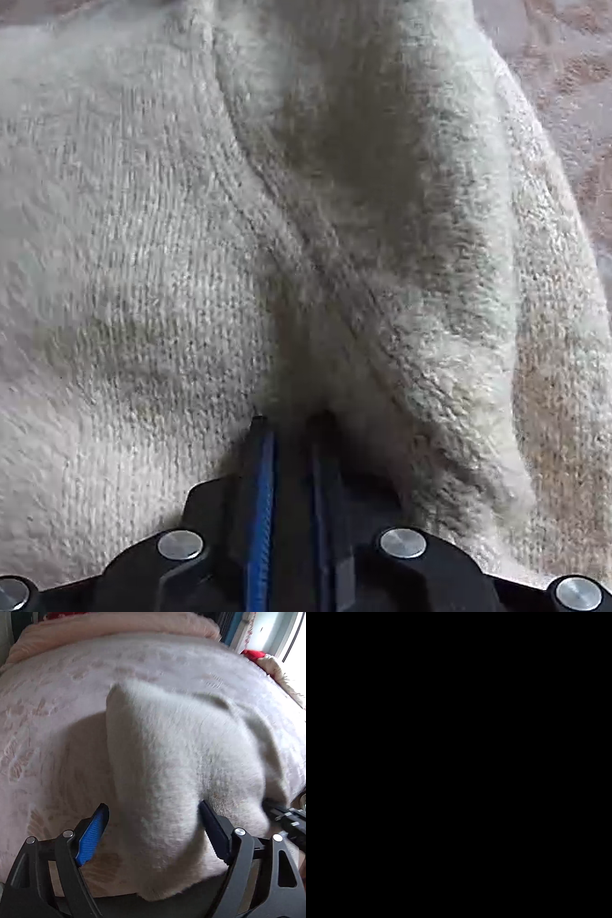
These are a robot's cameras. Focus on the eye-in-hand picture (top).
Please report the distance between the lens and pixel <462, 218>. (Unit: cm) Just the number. 10.2
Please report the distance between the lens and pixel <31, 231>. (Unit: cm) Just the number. 14.0
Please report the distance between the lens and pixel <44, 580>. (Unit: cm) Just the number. 10.5
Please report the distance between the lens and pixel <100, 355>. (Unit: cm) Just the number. 12.3
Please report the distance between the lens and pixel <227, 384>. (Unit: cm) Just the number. 11.6
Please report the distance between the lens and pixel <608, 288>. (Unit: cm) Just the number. 14.7
